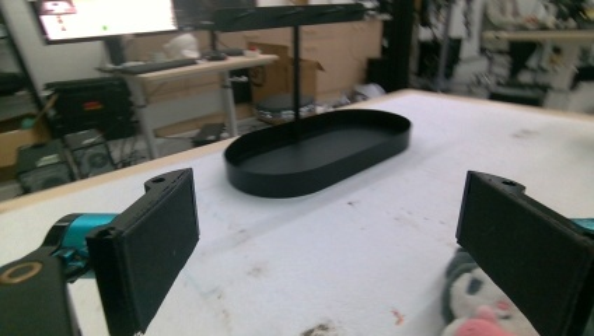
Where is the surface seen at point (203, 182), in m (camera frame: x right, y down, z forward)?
(-0.116, 0.018, 0.378)

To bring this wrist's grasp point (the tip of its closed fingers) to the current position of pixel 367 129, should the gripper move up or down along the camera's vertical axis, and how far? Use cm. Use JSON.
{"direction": "up", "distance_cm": 7.4}

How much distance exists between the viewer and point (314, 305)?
207 mm

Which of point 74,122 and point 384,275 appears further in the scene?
point 74,122

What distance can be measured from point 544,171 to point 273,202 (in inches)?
12.79

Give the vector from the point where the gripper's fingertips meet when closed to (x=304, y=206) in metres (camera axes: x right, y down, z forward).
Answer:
(-0.002, 0.033, 0.204)

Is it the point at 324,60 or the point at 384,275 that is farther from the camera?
the point at 324,60

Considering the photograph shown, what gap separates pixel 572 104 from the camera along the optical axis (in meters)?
1.767

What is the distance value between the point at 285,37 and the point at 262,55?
910mm

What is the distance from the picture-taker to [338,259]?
24.5 cm

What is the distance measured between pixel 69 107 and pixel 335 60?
2.324 m

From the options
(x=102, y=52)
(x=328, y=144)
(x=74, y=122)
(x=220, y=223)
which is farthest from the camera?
(x=102, y=52)

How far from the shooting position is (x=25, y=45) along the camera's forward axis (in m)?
2.280

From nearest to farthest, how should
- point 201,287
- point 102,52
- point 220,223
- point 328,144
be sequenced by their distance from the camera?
point 201,287 < point 220,223 < point 328,144 < point 102,52

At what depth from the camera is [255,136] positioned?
0.447 metres

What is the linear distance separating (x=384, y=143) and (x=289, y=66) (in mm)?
1905

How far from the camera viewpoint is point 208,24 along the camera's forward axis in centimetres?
178.4

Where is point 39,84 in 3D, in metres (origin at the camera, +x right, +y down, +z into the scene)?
(-2.023, -0.655, 2.372)

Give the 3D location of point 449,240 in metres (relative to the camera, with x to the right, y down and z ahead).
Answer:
(0.130, 0.062, 0.259)

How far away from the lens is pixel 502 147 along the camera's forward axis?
43.2 centimetres

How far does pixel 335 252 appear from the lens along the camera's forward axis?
25.3cm

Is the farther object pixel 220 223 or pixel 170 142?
pixel 170 142

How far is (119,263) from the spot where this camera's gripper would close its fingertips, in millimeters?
71

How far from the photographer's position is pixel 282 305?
0.208 meters

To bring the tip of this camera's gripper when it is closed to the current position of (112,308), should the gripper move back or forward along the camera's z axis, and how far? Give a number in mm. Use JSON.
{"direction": "back", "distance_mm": 52}

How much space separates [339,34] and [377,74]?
1.893 ft

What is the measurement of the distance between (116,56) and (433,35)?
128.13 inches
